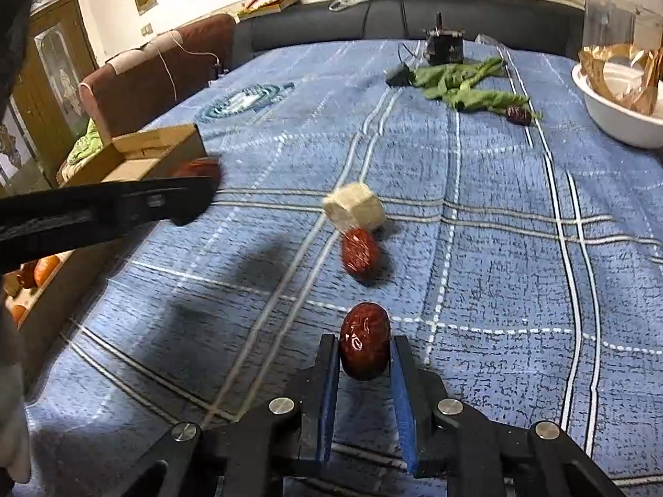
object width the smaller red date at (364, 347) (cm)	2
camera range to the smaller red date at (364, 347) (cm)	11
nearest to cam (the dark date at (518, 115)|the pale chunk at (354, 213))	pale chunk
